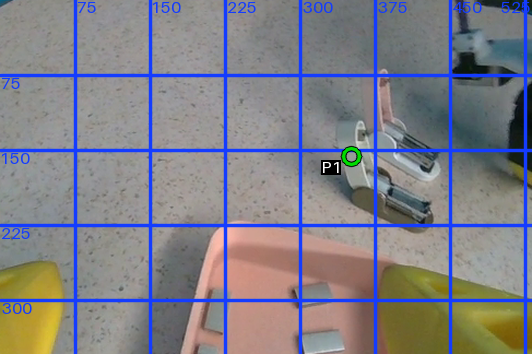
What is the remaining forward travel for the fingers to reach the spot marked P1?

20.5 centimetres

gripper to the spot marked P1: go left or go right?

Right

